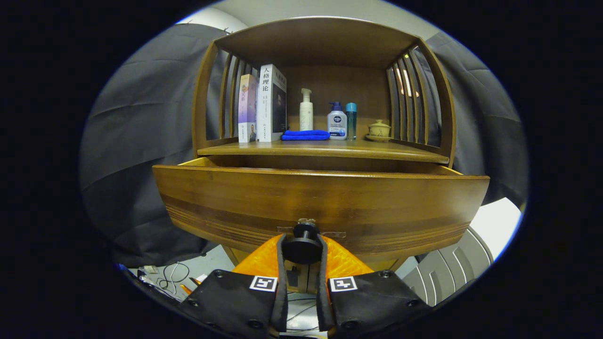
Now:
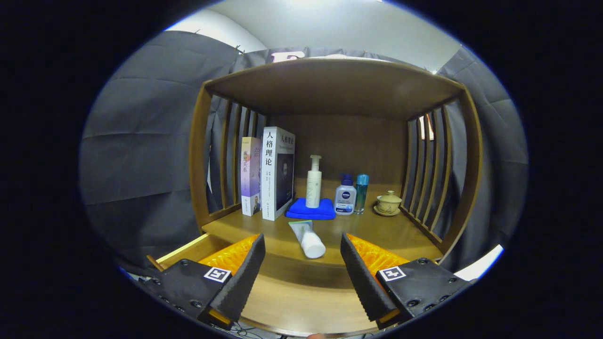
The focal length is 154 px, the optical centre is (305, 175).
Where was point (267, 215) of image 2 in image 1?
[264, 137]
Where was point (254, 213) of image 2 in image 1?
[250, 141]
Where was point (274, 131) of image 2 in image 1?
[270, 66]
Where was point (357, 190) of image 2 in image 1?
[347, 117]
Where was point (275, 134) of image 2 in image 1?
[271, 69]
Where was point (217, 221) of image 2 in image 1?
[214, 146]
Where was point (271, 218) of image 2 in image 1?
[268, 140]
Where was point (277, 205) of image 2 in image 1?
[273, 129]
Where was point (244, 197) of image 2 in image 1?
[241, 124]
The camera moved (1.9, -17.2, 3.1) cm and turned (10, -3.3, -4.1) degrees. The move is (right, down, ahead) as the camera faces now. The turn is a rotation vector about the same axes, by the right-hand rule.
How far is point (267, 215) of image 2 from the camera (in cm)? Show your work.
Match in image 1: (264, 137)
Lens distortion: too large to triangulate
Estimated depth ≈ 38.2 cm
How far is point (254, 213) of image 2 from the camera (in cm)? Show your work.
Match in image 1: (250, 141)
Lens distortion: too large to triangulate
Estimated depth ≈ 41.2 cm
